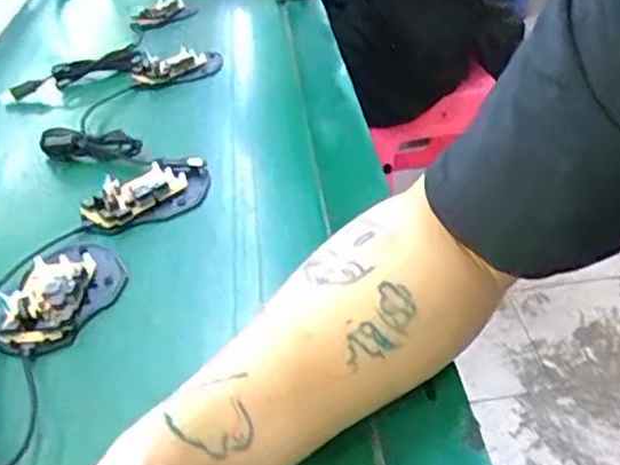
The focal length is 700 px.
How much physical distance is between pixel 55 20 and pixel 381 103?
615 millimetres

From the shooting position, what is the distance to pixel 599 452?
122.0 centimetres

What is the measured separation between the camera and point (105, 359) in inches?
17.38

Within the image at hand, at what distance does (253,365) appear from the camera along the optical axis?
1.010ft

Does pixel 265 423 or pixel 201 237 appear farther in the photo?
pixel 201 237

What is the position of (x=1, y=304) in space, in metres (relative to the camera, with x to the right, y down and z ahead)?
(-0.209, 0.049, 0.478)

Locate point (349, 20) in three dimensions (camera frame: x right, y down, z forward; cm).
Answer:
(6.5, -35.0, 115.9)

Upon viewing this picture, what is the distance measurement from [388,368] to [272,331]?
59mm

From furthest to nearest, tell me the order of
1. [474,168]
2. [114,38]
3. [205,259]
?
[114,38] → [205,259] → [474,168]

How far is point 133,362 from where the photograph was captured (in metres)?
0.44

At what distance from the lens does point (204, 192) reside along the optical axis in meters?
0.58

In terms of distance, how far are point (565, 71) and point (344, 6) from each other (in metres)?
0.88

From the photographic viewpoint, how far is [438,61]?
1.40 m

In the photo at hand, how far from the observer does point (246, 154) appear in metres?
0.64

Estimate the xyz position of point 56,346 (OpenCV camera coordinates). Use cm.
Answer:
(-16.0, 7.2, 44.4)

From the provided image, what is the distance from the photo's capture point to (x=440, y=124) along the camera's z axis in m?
1.38

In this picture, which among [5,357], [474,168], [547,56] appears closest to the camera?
[547,56]

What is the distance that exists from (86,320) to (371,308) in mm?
218

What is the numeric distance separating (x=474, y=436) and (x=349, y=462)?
6.4cm

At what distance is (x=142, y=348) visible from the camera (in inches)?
17.77

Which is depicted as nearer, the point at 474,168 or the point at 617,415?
the point at 474,168

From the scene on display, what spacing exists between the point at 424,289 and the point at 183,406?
0.426 ft

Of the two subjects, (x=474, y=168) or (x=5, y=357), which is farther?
(x=5, y=357)
